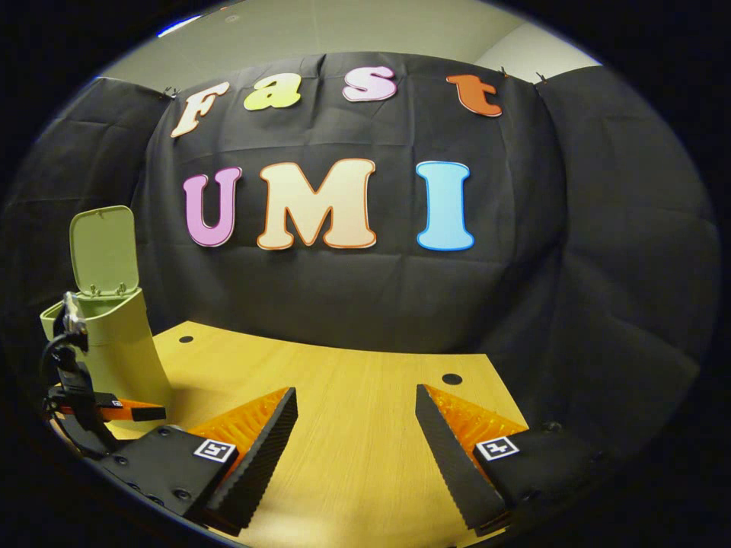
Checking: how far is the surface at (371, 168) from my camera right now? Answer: about 65.1 centimetres
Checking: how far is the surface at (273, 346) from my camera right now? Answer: about 70.2 centimetres
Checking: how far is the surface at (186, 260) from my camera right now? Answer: about 74.8 centimetres
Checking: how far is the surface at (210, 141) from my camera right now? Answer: about 67.6 centimetres
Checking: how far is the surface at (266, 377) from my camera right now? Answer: about 52.7 centimetres
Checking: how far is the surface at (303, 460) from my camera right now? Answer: about 28.3 centimetres
